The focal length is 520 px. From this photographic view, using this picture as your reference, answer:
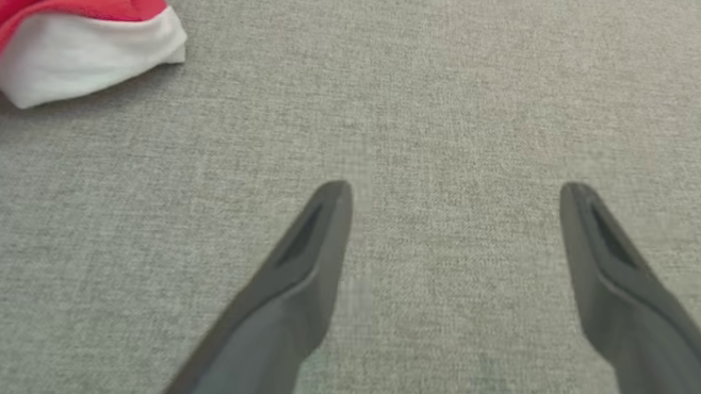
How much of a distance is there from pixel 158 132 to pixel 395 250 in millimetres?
85

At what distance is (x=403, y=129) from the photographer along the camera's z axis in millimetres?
180

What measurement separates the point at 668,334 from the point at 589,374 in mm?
74

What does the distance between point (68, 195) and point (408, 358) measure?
0.347 feet

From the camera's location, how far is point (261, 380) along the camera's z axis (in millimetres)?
73

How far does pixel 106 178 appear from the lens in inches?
6.46

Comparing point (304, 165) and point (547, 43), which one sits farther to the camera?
point (547, 43)

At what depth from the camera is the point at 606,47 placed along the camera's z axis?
0.22 metres

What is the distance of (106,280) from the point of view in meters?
0.15

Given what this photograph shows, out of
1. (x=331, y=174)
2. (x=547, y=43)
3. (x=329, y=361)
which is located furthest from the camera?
(x=547, y=43)

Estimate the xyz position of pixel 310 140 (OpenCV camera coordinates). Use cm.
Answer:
(-1.3, -1.9, 17.6)

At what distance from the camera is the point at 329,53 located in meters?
0.20

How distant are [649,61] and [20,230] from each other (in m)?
0.24

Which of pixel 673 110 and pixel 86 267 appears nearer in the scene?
pixel 86 267

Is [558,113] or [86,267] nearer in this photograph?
[86,267]

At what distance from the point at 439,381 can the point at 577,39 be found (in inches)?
6.58

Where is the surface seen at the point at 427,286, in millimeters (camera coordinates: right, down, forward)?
(22, 25, 147)

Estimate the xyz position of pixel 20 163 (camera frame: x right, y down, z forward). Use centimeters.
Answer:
(-9.5, -1.0, 16.6)

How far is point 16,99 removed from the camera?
0.557ft

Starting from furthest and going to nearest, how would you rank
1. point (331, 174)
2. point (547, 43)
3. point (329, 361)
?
point (547, 43)
point (331, 174)
point (329, 361)

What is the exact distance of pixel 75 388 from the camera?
0.13m

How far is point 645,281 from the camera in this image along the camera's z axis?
7.5 centimetres

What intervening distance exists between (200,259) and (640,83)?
0.596 feet
